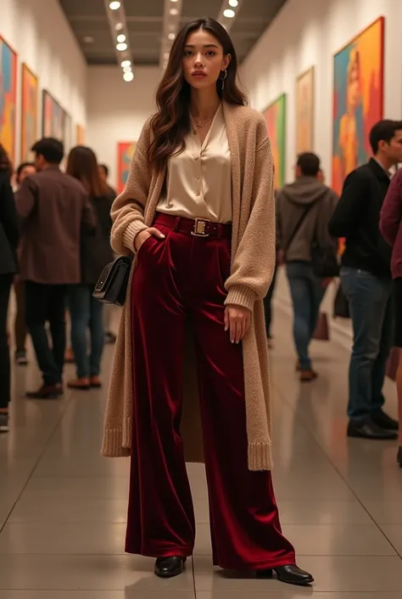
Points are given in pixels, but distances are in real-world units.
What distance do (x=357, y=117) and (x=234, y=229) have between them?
7108 millimetres

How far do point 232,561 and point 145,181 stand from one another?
1.35 m

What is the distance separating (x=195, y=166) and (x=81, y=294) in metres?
4.42

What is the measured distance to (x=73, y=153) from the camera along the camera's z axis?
7.77 m

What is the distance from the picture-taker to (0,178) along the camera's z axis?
5.92 m

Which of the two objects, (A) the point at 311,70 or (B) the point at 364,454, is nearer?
(B) the point at 364,454

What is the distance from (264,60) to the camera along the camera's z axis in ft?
62.1

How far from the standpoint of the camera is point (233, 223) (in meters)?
3.54

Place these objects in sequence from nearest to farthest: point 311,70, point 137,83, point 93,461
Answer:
point 93,461, point 311,70, point 137,83

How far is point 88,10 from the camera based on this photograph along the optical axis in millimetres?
17625

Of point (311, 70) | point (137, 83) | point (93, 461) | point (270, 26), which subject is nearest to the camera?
point (93, 461)

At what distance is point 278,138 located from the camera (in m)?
16.8

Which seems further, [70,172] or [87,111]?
[87,111]

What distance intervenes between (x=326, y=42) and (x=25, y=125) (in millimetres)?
3720

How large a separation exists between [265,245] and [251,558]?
1.07 meters

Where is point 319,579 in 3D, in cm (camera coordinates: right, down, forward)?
(41, 97, 364)

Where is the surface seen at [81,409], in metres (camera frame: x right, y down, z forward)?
(-0.81, 0.75, 7.11)

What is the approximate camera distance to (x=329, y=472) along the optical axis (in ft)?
17.5

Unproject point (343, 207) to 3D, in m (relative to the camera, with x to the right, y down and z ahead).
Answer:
(0.82, -0.53, 6.01)

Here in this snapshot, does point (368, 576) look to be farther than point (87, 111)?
No

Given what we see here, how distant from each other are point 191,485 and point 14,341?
4.92 metres

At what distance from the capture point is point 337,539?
415 centimetres

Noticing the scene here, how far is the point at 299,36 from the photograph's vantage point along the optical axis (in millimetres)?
14609
